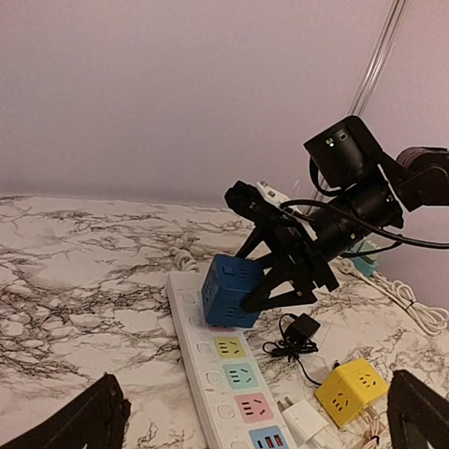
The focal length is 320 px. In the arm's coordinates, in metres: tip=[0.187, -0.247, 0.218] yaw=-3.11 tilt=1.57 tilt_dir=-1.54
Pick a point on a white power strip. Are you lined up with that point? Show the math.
White power strip: at (239, 415)
Spot straight below the gripper: below the picture
Gap right in the picture ≈ 0.054 m
Gap up in the picture ≈ 0.108 m
Picture right, in the arm's axes = (cos(yaw), sin(yaw)) = (cos(-3.11), sin(-3.11)) = (-1.000, -0.032)
Picture up, in the arm's axes = (-sin(yaw), cos(yaw)) = (0.032, -1.000)
Move = gap right * picture right + gap up * picture up = 0.054 * (-1.000, -0.032) + 0.108 * (0.032, -1.000) = (-0.051, -0.110) m
Goal = tip + move = (0.187, -0.247) + (-0.051, -0.110) = (0.136, -0.357) m
Length of the move = sqrt((-0.051)^2 + (-0.110)^2) = 0.121 m
Lined up (within 0.02 m)? 0.121 >= 0.02, so no
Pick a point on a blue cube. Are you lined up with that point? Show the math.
Blue cube: at (233, 276)
Spot straight below the gripper: below the picture
Gap right in the picture ≈ 0.015 m
Gap up in the picture ≈ 0.226 m
Picture right, in the arm's axes = (cos(yaw), sin(yaw)) = (cos(-3.11), sin(-3.11)) = (-1.000, -0.032)
Picture up, in the arm's axes = (-sin(yaw), cos(yaw)) = (0.032, -1.000)
Move = gap right * picture right + gap up * picture up = 0.015 * (-1.000, -0.032) + 0.226 * (0.032, -1.000) = (-0.008, -0.226) m
Goal = tip + move = (0.187, -0.247) + (-0.008, -0.226) = (0.179, -0.473) m
Length of the move = sqrt((-0.008)^2 + (-0.226)^2) = 0.226 m
Lined up (within 0.02 m)? 0.226 >= 0.02, so no
